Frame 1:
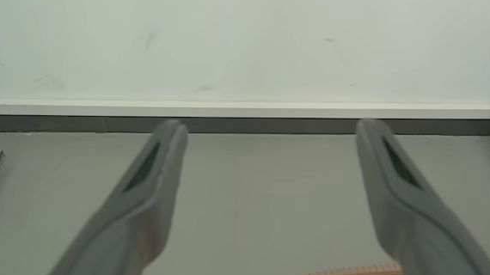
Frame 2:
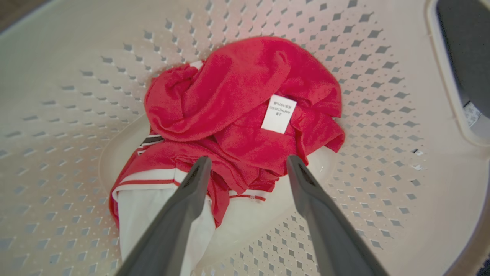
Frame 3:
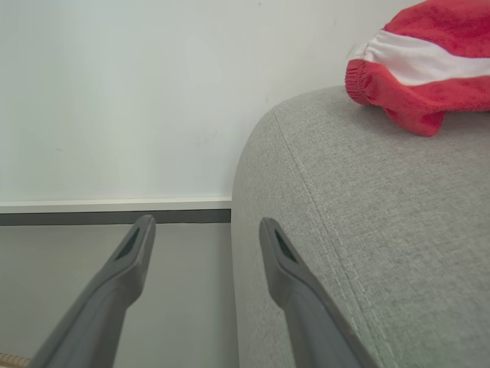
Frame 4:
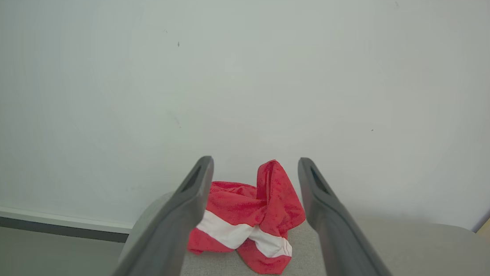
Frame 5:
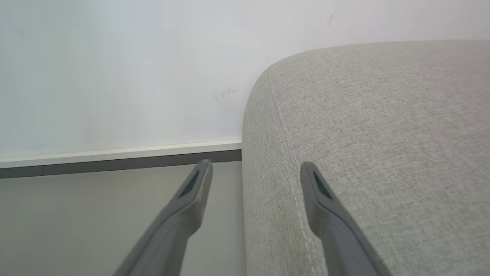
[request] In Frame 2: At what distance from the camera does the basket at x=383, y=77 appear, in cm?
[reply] 13.9
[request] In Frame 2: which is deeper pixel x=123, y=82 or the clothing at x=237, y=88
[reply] clothing at x=237, y=88
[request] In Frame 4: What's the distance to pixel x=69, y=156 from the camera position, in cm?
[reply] 55.4
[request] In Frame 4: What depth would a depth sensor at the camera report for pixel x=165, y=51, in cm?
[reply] 48.6
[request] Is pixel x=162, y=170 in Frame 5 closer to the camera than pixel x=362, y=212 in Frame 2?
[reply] no
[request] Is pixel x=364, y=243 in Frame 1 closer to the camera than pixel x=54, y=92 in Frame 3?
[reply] no
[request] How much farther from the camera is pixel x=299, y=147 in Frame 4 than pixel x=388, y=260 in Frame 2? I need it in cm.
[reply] 45.6
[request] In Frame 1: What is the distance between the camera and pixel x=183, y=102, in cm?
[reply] 74.3
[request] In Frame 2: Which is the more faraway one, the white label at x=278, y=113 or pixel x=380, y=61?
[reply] white label at x=278, y=113
